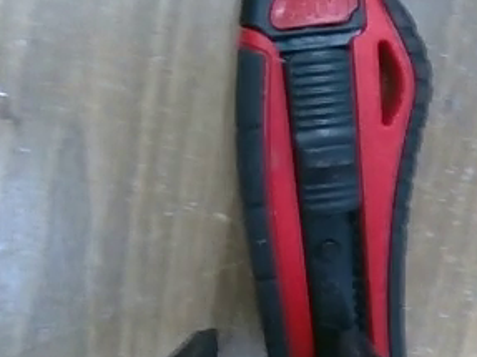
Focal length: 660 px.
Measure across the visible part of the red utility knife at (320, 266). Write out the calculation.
Actual size ~ 3.3 cm
Edges: (250, 263), (403, 271)
Size in the image = sqrt((403 - 250)**2 + (271 - 263)**2) = 153 px
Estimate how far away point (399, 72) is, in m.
0.129
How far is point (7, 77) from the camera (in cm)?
13.7
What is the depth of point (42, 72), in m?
0.137
